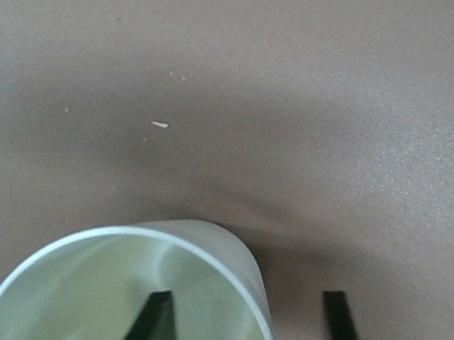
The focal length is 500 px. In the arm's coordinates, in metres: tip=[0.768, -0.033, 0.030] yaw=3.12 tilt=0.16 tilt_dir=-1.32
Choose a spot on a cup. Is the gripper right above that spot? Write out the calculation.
Cup: pixel (73, 298)
Spot straight below the gripper: (256, 286)
Error right in the picture ~ -0.054 m
Error up in the picture ~ 0.007 m (measured parallel to the ground, though from here the point appears below the landing spot)
Picture right, in the arm's axes = (cos(yaw), sin(yaw)) = (cos(3.12), sin(3.12)) = (-1.000, 0.022)
Picture up, in the arm's axes = (-sin(yaw), cos(yaw)) = (-0.022, -1.000)
Move = error right * picture right + error up * picture up = -0.054 * (-1.000, 0.022) + 0.007 * (-0.022, -1.000) = (0.054, -0.008) m
Target = tip + move = (0.768, -0.033) + (0.054, -0.008) = (0.822, -0.041) m
Distance to move = sqrt(0.054**2 + (-0.008)**2) = 0.055 m
Lined up (within 0.02 m)? 0.055 >= 0.02, so no
